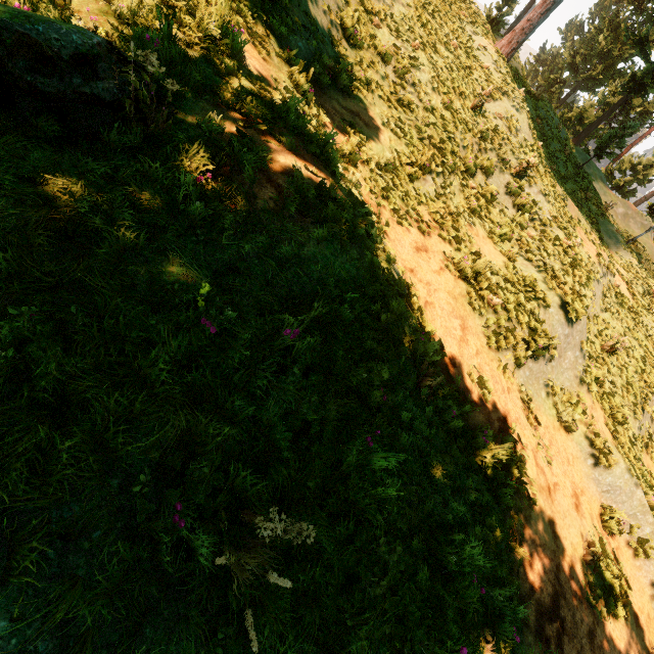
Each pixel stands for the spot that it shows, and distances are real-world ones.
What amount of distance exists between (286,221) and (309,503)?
2.59 metres

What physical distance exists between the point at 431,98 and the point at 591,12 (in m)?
78.0

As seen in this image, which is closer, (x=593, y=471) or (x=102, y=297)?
(x=102, y=297)

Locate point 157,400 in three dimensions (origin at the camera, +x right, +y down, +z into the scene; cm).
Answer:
(-104, 45, 201)

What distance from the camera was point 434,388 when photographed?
489 centimetres

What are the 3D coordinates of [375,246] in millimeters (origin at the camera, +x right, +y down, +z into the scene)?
(679, -1122, 4574)

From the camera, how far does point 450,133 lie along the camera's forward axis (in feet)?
33.8

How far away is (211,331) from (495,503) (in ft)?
17.8

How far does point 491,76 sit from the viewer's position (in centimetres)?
1421

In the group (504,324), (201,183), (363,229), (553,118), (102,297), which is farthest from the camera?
(553,118)

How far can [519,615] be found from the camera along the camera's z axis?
3.90 meters

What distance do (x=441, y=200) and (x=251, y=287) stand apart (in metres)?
8.21

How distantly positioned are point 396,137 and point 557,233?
7122 millimetres

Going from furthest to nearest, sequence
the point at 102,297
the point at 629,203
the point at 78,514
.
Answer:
the point at 629,203 > the point at 102,297 > the point at 78,514

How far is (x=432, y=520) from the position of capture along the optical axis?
3.63m

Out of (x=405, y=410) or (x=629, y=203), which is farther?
(x=629, y=203)

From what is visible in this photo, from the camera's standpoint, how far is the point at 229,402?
2.32 metres

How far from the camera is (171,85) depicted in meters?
2.96

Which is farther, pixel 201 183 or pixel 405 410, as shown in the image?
pixel 405 410

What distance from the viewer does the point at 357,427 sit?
3000 mm

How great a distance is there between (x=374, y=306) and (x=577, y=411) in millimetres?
8535

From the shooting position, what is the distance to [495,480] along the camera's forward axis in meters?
5.55

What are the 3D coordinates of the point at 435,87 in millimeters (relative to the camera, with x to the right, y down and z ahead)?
(3682, -8107, 11062)
